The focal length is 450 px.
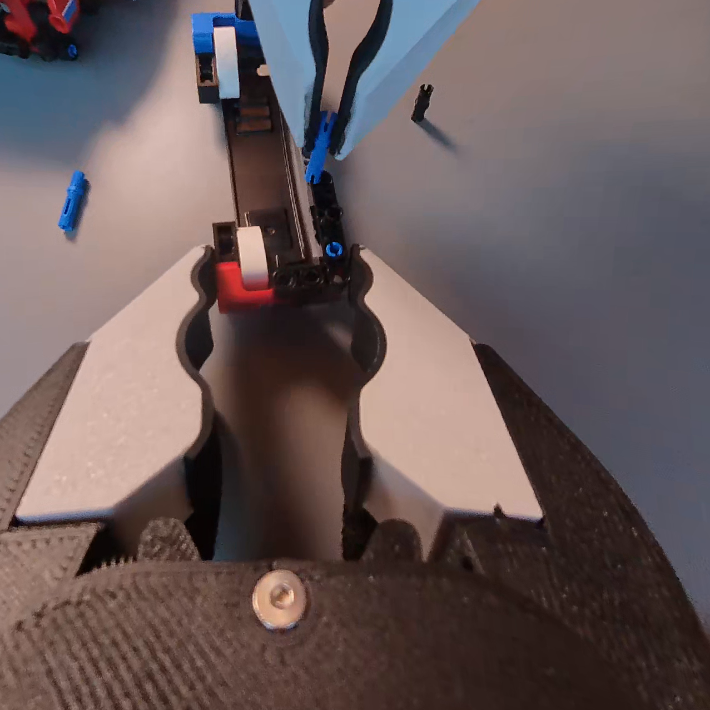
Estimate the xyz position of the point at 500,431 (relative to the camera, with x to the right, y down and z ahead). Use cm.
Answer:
(2.3, 1.2, 8.2)

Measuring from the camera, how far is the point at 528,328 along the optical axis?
0.165 metres

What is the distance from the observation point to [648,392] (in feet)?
0.541

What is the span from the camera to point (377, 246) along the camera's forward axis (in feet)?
0.540

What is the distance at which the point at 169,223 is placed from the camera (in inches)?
6.15

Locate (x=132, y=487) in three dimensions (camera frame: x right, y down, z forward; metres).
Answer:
(-0.033, 0.019, 0.064)

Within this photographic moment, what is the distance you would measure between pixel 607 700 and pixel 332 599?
0.027 metres

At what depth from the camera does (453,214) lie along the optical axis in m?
0.171

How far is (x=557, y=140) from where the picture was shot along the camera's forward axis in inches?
7.18

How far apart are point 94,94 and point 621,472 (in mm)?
239

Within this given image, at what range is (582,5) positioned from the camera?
19.9 centimetres

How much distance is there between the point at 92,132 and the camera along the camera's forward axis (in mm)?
160

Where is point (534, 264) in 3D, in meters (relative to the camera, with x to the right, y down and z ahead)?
(0.063, -0.035, 0.170)

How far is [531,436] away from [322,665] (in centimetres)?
4.9

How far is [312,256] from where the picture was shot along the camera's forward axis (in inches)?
5.58
